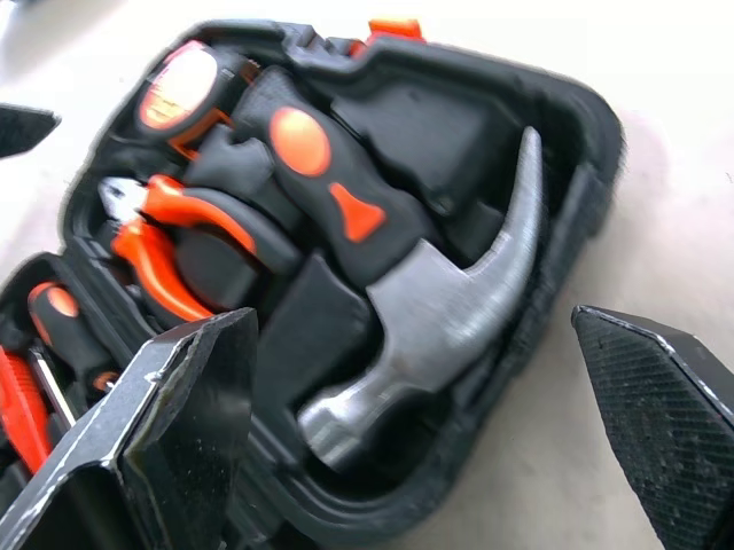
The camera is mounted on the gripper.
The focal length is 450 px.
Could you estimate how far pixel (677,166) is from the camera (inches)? 4.7 in
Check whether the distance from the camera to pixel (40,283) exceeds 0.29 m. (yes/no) no
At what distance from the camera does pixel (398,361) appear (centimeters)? 11.0 cm
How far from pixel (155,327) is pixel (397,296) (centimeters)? 9.7 cm
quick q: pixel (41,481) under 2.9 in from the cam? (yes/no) yes
